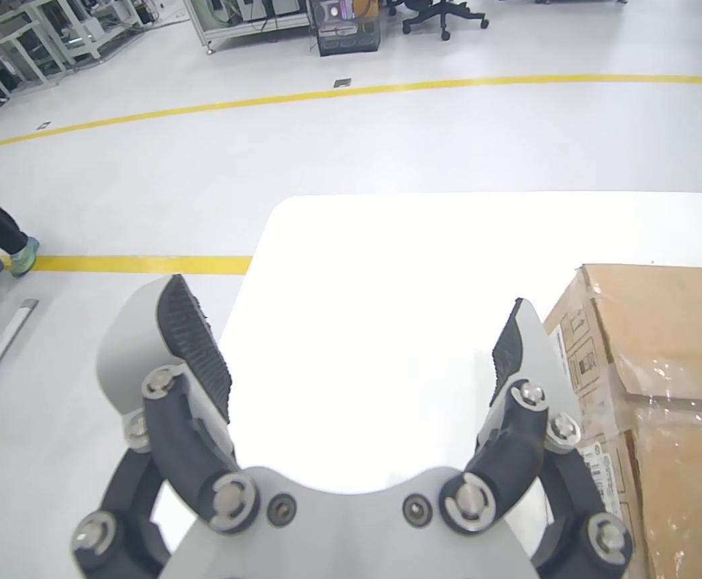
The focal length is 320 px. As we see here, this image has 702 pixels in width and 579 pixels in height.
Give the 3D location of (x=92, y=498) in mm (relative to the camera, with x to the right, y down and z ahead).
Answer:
(-799, 646, 934)

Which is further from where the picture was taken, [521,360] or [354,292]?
[354,292]

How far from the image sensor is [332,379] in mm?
417

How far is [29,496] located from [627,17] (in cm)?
437.9

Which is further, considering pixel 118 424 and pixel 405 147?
pixel 405 147

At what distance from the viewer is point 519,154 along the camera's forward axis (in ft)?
4.850

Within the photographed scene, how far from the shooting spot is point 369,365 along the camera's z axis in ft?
1.376

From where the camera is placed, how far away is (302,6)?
8.151 feet

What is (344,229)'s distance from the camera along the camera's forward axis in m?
0.558

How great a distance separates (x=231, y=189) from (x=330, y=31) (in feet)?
5.252

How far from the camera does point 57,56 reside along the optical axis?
3209 mm

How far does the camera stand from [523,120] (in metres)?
1.611

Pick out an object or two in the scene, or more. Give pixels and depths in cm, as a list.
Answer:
- room stand metal-framed workbenches (43, 17): 293.0 cm

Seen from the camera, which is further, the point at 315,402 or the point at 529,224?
the point at 529,224

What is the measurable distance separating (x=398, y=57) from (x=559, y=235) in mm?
2337

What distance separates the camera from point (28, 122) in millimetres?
2728

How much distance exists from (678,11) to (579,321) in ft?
12.586

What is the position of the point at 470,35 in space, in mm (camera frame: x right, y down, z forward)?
(885, -1888, 2248)
